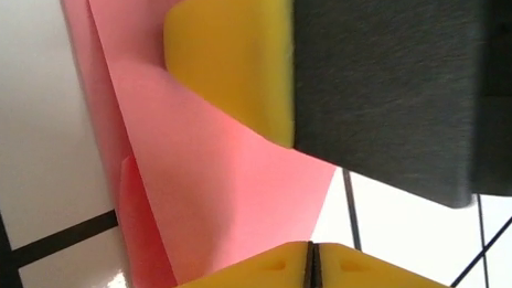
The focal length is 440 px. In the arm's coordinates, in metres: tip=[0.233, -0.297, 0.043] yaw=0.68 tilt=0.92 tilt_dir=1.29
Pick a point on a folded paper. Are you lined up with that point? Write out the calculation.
Folded paper: pixel (194, 168)
Going straight down, the gripper lands at: (221, 231)
Error right in the picture ~ -0.008 m
Error up in the picture ~ 0.017 m
Picture right, in the arm's axes = (cos(yaw), sin(yaw)) = (cos(0.68), sin(0.68)) = (0.778, 0.629)
Picture up, in the arm's axes = (-sin(yaw), cos(yaw)) = (-0.629, 0.778)
Move = error right * picture right + error up * picture up = -0.008 * (0.778, 0.629) + 0.017 * (-0.629, 0.778) = (-0.017, 0.008) m
Target = tip + move = (0.233, -0.297) + (-0.017, 0.008) = (0.216, -0.289) m
Length of the move = sqrt((-0.017)**2 + 0.008**2) = 0.019 m
Lined up (within 0.02 m)? 0.019 < 0.02, so yes
